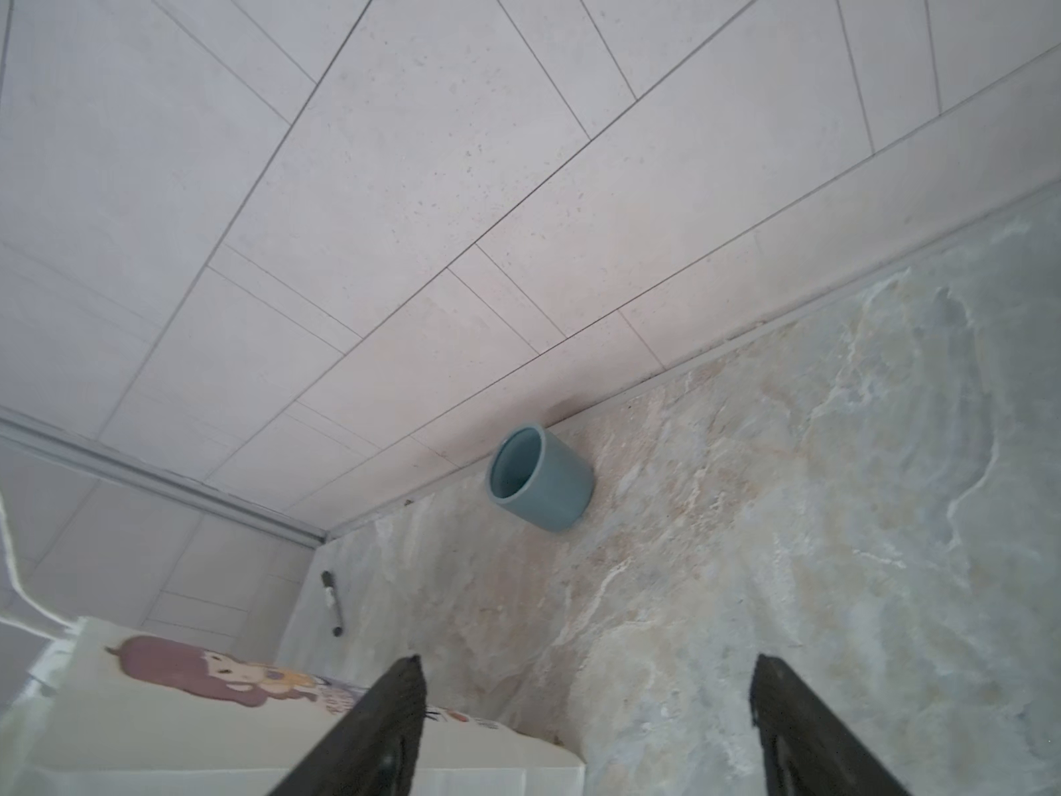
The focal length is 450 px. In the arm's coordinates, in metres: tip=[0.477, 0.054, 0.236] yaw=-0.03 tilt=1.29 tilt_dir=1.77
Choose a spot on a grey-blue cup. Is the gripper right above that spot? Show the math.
Grey-blue cup: at (540, 479)
Where the gripper would land: (847, 785)
Offset right in the picture: about -0.157 m
Offset up in the picture: about 0.207 m
Picture right, in the arm's axes = (cos(yaw), sin(yaw)) = (cos(-0.03), sin(-0.03)) = (1.000, -0.030)
Picture up, in the arm's axes = (-sin(yaw), cos(yaw)) = (0.030, 1.000)
Move = offset right * picture right + offset up * picture up = -0.157 * (1.000, -0.030) + 0.207 * (0.030, 1.000) = (-0.151, 0.212) m
Goal = tip + move = (0.477, 0.054) + (-0.151, 0.212) = (0.326, 0.266) m
Length of the move = sqrt((-0.151)^2 + 0.212^2) = 0.260 m
Lined up (within 0.02 m)? 0.260 >= 0.02, so no
